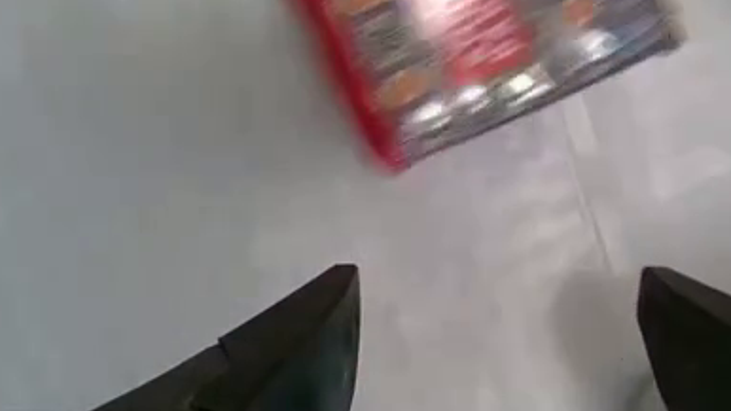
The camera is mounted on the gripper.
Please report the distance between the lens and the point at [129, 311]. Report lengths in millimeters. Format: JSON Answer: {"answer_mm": 206}
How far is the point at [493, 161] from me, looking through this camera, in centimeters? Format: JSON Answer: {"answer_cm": 19.1}
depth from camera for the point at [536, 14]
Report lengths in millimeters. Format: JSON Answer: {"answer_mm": 128}
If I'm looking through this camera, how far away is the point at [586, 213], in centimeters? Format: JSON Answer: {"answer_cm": 19.5}
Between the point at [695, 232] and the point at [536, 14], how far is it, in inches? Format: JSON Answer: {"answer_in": 4.5}
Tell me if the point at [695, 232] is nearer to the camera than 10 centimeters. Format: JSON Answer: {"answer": false}
